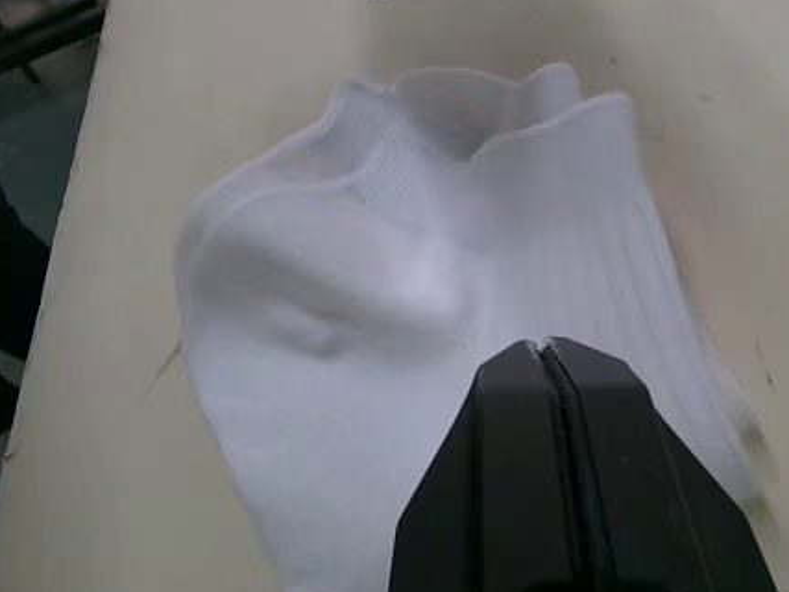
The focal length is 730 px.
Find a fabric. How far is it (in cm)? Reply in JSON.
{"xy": [461, 215], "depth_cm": 15.2}
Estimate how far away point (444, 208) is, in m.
0.154
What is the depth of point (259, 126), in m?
0.212
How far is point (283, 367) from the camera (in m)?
0.135
